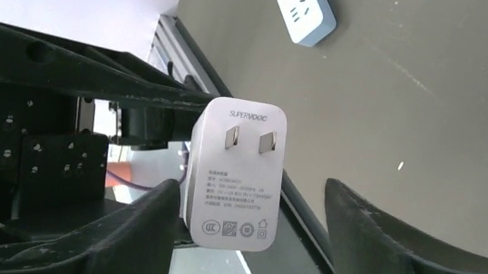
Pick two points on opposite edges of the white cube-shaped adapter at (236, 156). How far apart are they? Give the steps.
True span ≈ 5.4 cm
Opposite edges: (226, 248), (243, 100)
Span in pixels = √((243 − 226)² + (248 − 100)²) = 149 px
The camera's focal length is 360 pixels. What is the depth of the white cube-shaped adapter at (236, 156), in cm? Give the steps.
Depth = focal length × true span ÷ span in pixels = 360 × 5.4 ÷ 149 = 13.0 cm
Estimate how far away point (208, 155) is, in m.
0.127
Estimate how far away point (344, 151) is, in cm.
36.2
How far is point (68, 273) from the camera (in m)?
0.061
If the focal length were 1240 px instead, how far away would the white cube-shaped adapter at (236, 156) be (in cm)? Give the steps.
Depth = focal length × true span ÷ span in pixels = 1240 × 5.4 ÷ 149 = 44.9 cm
